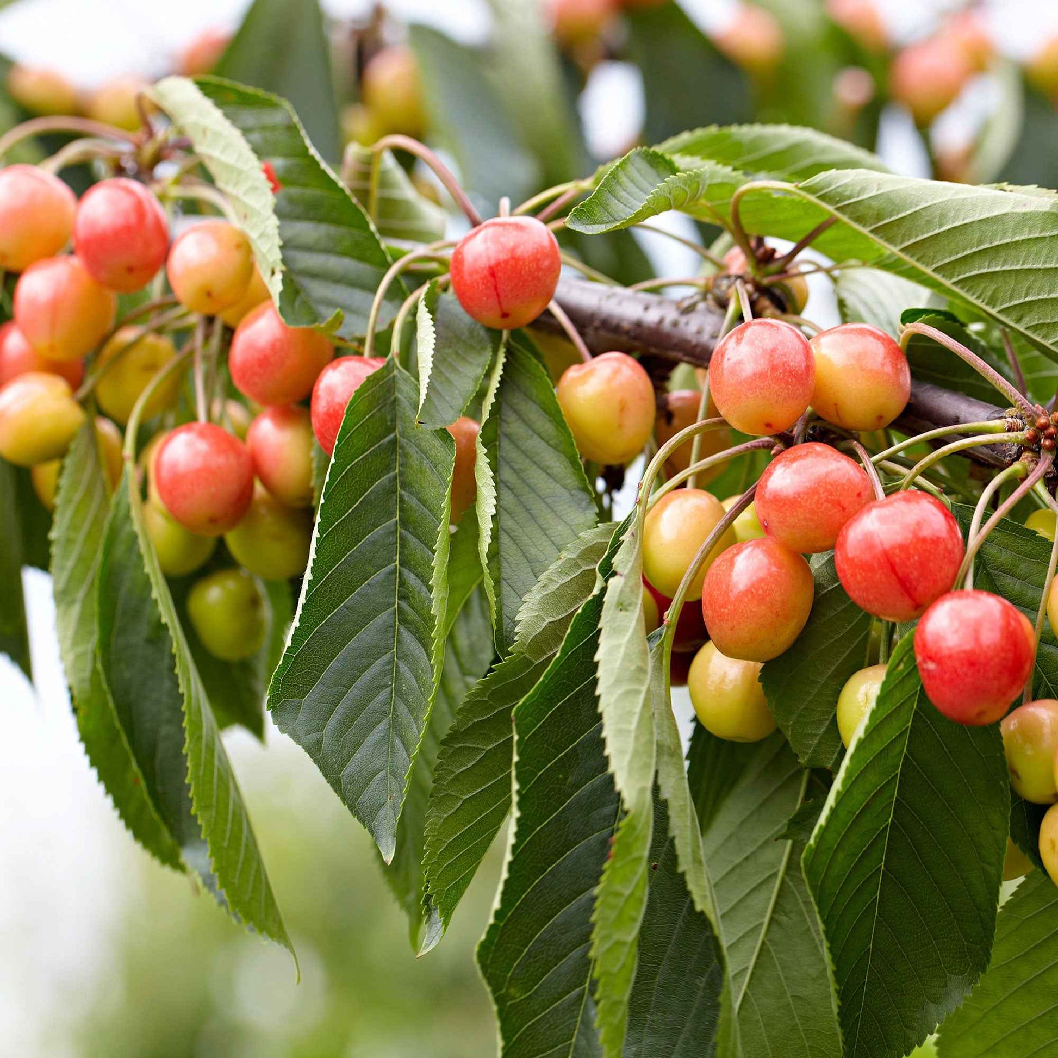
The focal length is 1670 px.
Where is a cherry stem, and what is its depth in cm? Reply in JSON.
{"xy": [971, 362], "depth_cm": 29.0}
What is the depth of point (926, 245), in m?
0.304
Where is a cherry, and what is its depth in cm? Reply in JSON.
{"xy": [974, 655], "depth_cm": 25.2}
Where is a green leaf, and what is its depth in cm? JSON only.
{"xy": [371, 604], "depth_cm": 30.3}
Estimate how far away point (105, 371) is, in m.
0.403
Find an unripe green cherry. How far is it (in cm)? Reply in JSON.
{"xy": [608, 408], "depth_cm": 32.4}
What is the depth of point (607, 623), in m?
0.272
